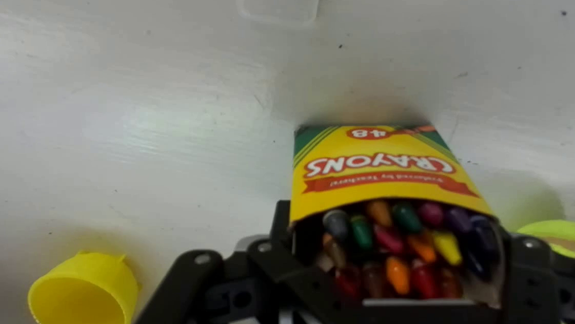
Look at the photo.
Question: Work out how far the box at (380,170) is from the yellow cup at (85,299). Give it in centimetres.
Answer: Around 20.1 cm, point to point.

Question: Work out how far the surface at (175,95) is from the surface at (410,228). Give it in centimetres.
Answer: Around 13.5 cm, point to point.

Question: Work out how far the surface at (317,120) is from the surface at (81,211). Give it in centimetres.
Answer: Around 15.8 cm, point to point.

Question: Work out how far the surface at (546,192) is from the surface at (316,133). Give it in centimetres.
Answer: Around 13.4 cm, point to point.

